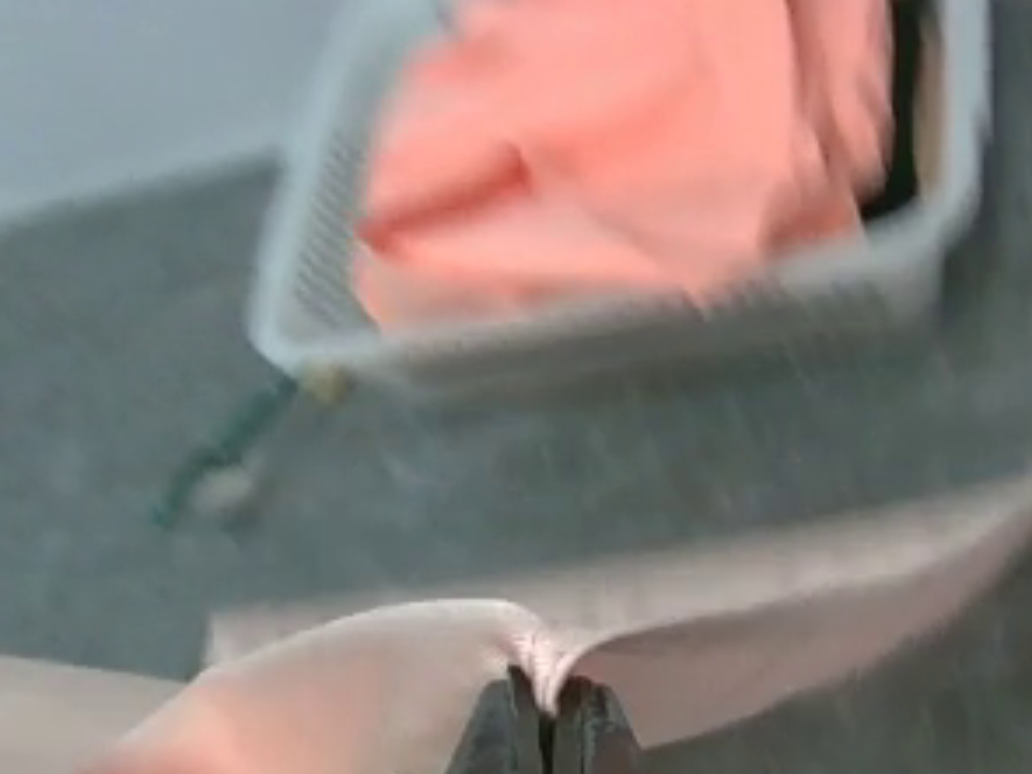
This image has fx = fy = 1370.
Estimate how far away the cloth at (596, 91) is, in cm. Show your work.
True span: about 25.9 cm
Opposite edges: (381, 128), (891, 41)
Span in the image = sqrt((891 - 381)^2 + (128 - 41)^2) = 517 px
Depth = focal length * true span / span in the image = 1370 * 25.9 / 517 = 68.6 cm
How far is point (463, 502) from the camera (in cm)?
70.0
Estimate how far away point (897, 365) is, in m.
0.624
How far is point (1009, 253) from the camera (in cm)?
62.6
